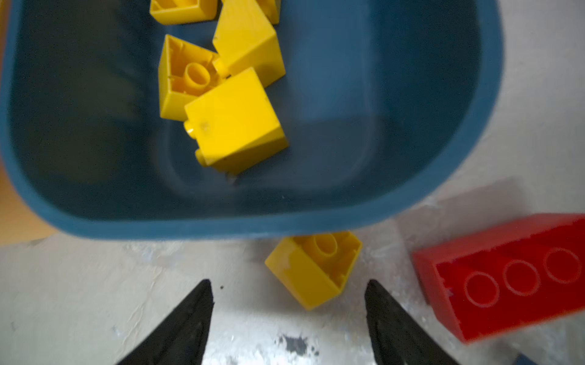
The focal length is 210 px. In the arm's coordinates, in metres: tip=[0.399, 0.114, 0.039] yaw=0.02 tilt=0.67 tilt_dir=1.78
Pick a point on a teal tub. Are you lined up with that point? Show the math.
Teal tub: pixel (221, 221)
Where the gripper would land, going straight down: (288, 293)
Error right in the image ≈ -0.011 m
Error up in the image ≈ 0.032 m
Image right, in the arm's axes = (cos(yaw), sin(yaw)) = (cos(0.02), sin(0.02)) = (1.000, 0.020)
Image up, in the arm's axes = (-sin(yaw), cos(yaw)) = (-0.020, 1.000)
Move = error right × image right + error up × image up = -0.011 × (1.000, 0.020) + 0.032 × (-0.020, 1.000) = (-0.012, 0.032) m
New position = tip + move = (0.399, 0.114) + (-0.012, 0.032) = (0.387, 0.146) m
Distance to move = √((-0.012)² + 0.032²) = 0.034 m
Lined up (within 0.02 m)? 0.034 ≥ 0.02, so no
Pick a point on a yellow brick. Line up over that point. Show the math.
Yellow brick: pixel (313, 268)
Where the gripper would land, going straight down: (288, 293)
Error right in the image ≈ 0.012 m
Error up in the image ≈ 0.014 m
Image right, in the arm's axes = (cos(yaw), sin(yaw)) = (cos(0.02), sin(0.02)) = (1.000, 0.020)
Image up, in the arm's axes = (-sin(yaw), cos(yaw)) = (-0.020, 1.000)
Move = error right × image right + error up × image up = 0.012 × (1.000, 0.020) + 0.014 × (-0.020, 1.000) = (0.012, 0.014) m
New position = tip + move = (0.399, 0.114) + (0.012, 0.014) = (0.411, 0.128) m
Distance to move = √(0.012² + 0.014²) = 0.018 m
Already lined up (within 0.02 m)? 0.018 < 0.02, so yes
